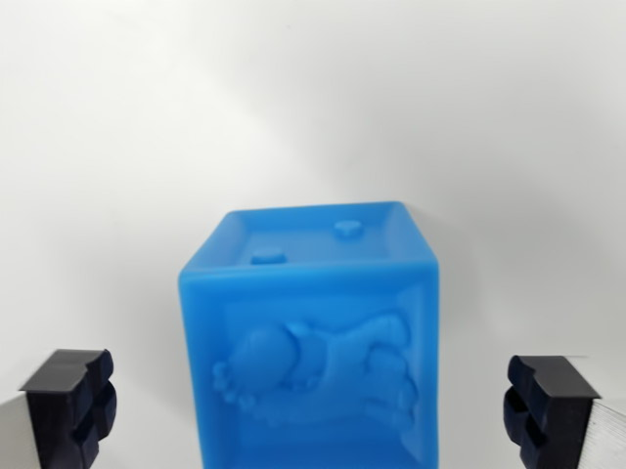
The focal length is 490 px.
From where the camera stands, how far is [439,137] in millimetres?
146

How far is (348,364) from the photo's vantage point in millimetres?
110

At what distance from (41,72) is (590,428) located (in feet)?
0.524

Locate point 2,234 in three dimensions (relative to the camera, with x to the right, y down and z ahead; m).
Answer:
(-0.098, -0.001, 0.154)

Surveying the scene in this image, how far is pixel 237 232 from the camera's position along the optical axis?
0.137m

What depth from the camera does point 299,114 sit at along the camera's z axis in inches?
5.68

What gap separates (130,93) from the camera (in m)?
0.143

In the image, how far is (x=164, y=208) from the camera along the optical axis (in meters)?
0.152

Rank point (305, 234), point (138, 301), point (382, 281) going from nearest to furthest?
1. point (382, 281)
2. point (305, 234)
3. point (138, 301)

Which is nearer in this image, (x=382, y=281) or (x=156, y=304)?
(x=382, y=281)

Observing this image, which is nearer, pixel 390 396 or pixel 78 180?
pixel 390 396

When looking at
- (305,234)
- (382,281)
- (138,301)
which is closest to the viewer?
(382,281)

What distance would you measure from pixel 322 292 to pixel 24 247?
10.5cm

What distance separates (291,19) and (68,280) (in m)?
0.105

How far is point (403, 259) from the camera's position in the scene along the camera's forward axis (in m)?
0.103

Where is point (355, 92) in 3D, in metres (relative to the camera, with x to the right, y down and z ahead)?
(0.010, -0.041, 0.143)

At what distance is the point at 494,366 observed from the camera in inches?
6.53

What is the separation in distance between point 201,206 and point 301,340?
62 millimetres

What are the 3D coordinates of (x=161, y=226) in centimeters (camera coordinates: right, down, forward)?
(-4.9, -0.3, 15.3)

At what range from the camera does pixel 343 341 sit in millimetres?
108

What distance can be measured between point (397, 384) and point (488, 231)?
6.5 cm

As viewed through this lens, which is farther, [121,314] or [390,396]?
[121,314]
